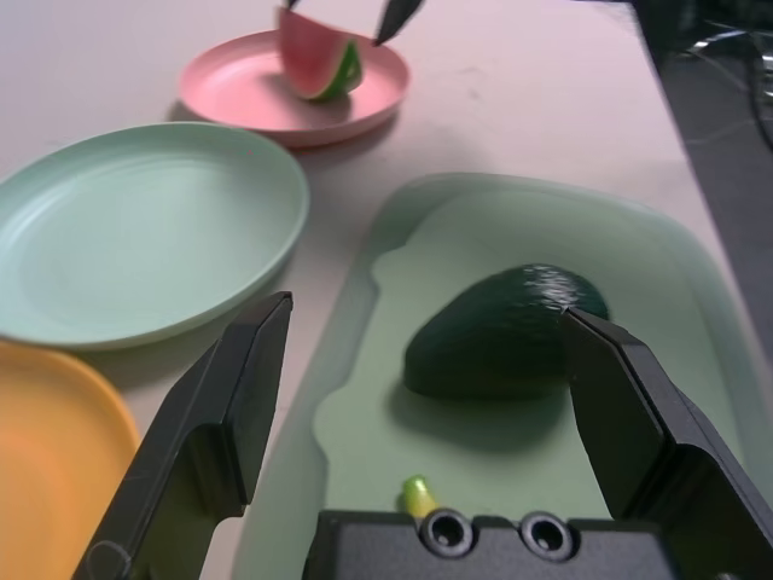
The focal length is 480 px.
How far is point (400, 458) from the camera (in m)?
0.214
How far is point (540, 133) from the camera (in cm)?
40.5
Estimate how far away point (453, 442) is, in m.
0.219
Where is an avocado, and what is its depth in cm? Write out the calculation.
Location: (507, 332)
Endpoints: (506, 270), (506, 399)
Size in the image = 399 - 270 = 129 px
Real size ≈ 5.7 cm
Distance from the camera = focal length · real size / size in the image = 480 · 5.7 / 129 = 21.2 cm
